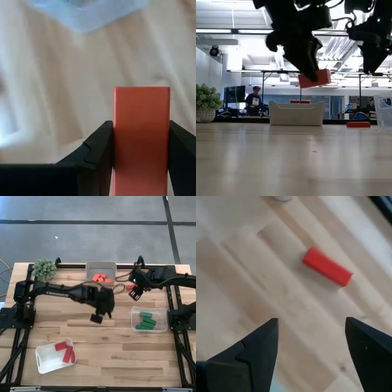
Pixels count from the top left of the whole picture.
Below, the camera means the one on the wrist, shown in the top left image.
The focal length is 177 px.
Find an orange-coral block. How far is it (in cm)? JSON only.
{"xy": [141, 125], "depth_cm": 8.8}
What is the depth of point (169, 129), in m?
0.09
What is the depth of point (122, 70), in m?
0.22
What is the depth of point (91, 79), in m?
0.23
